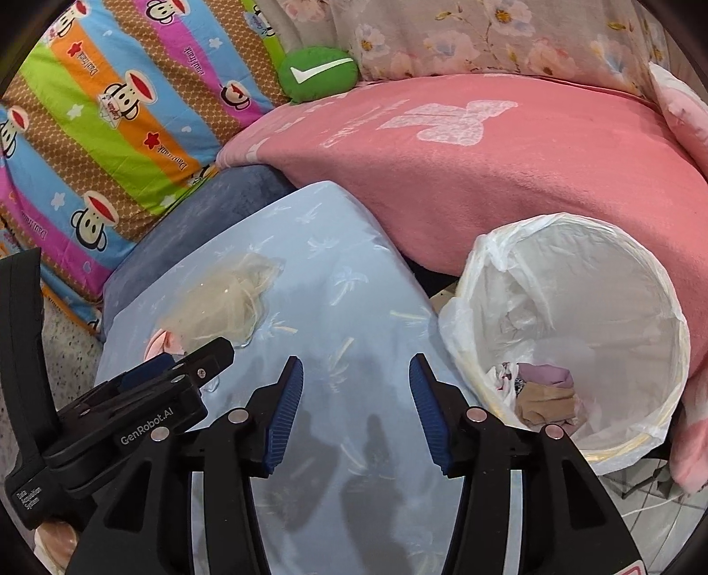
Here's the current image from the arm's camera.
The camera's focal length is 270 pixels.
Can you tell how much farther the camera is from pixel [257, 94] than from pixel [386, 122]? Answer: 42.6 cm.
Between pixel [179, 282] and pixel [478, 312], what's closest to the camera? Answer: Pixel [478, 312].
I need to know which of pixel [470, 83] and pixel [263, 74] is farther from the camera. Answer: Pixel [263, 74].
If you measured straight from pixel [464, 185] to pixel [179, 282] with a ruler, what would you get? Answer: 50.7 cm.
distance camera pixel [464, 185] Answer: 33.1 cm.
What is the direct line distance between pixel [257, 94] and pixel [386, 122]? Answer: 83.6 cm.
